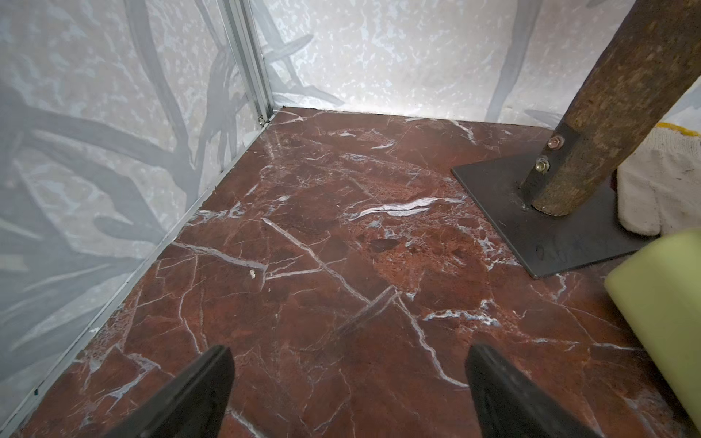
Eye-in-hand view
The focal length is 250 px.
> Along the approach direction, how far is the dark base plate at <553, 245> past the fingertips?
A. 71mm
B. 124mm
B. 124mm
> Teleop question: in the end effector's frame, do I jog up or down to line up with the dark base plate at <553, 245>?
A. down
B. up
A. down
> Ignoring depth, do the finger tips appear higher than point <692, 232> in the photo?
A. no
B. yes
A. no
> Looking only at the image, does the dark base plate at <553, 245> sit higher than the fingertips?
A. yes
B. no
A. yes
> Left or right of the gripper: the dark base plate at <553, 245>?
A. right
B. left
A. right
